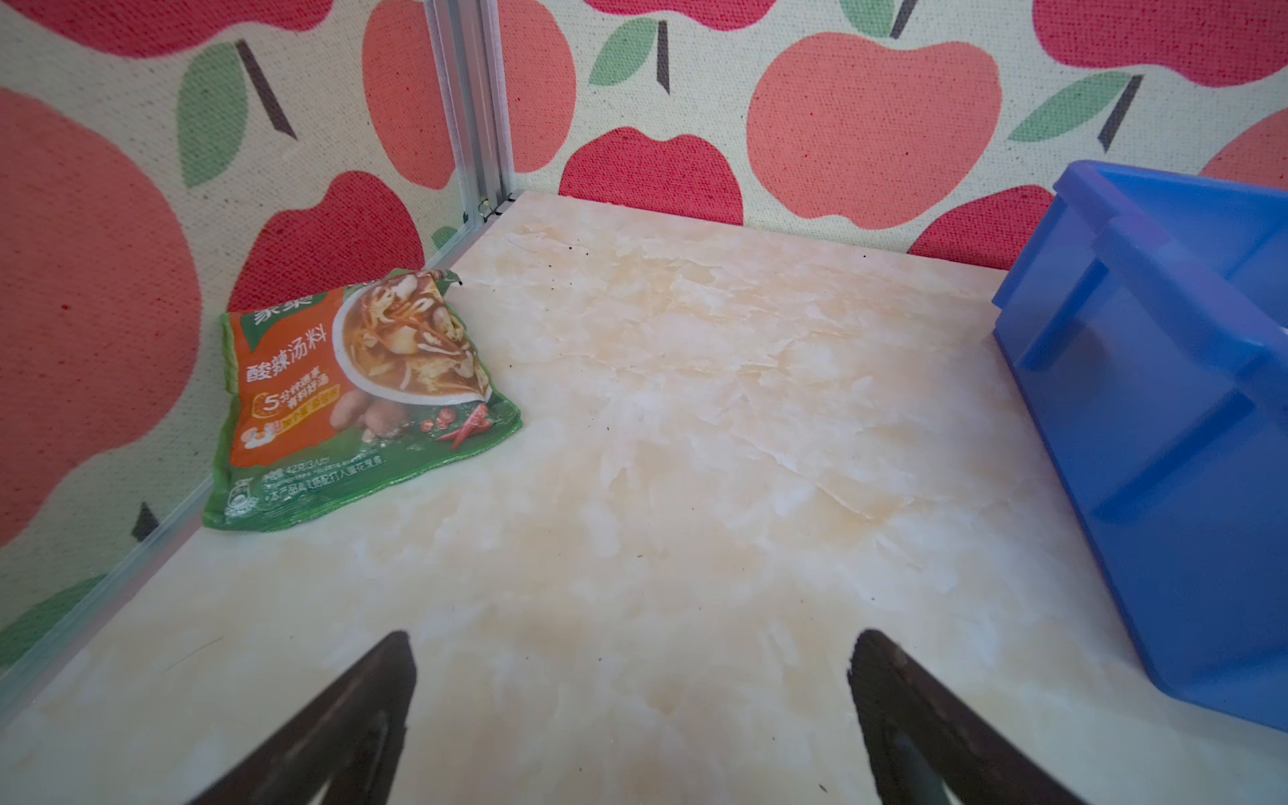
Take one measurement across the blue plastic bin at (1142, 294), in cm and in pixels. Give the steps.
Actual size ≈ 23.0 cm
Edges: (1141, 170), (1141, 657)
Size in pixels = 657 - 170 = 487 px
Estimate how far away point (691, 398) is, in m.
0.25
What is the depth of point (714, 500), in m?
0.20
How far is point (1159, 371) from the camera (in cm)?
17.0
